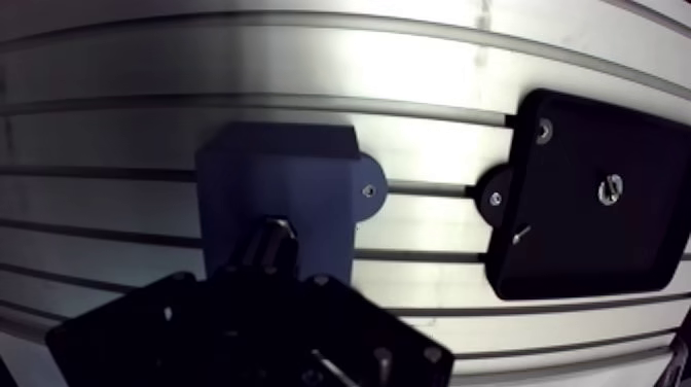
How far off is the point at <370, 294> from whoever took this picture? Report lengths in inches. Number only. 11.1
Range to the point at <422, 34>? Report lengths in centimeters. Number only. 21.4
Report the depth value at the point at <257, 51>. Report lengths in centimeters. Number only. 21.4
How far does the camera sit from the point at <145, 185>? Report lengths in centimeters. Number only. 24.6
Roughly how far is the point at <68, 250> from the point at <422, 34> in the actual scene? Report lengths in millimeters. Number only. 311
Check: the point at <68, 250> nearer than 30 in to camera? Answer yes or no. yes
